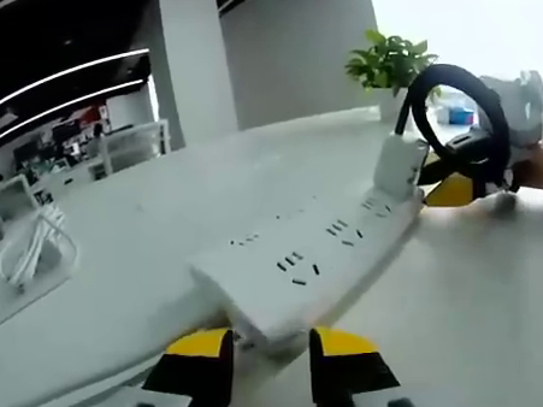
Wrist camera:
Find the depth of the charger near <396, 165>. approximately 0.186 m
How far back from the lens is point <456, 218>? approximately 0.196 m
distance from camera to the power strip near <317, 253>? approximately 0.146 m
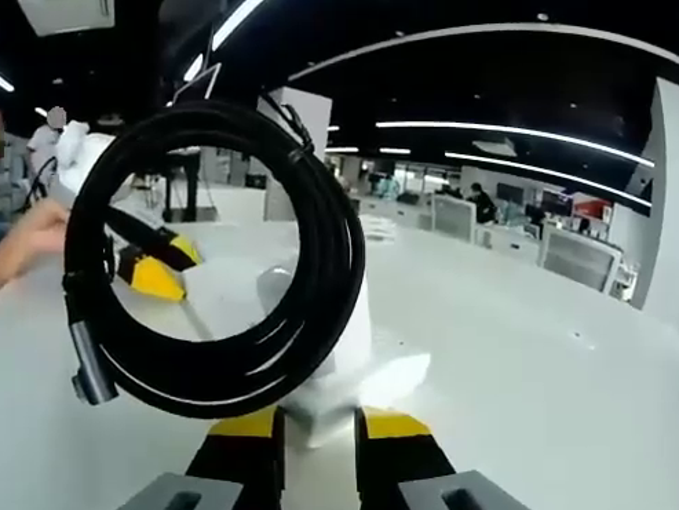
Find the depth of point <473, 270>. approximately 0.517 m
How far back from the lens is point <270, 39>? approximately 3.042 m
distance from camera to point <117, 167>? approximately 0.067 m
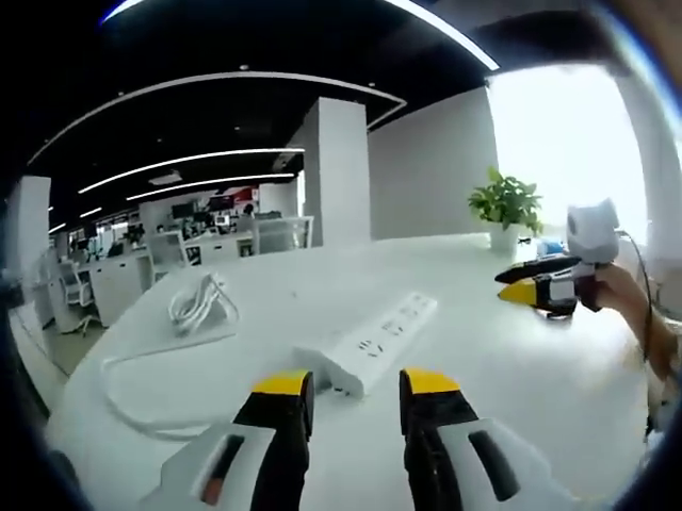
Find the depth of the power strip near <368, 341>. approximately 0.217 m
How far back from the lens is point <386, 174>? approximately 3.366 m
distance from camera to point <336, 219>? approximately 2.809 m
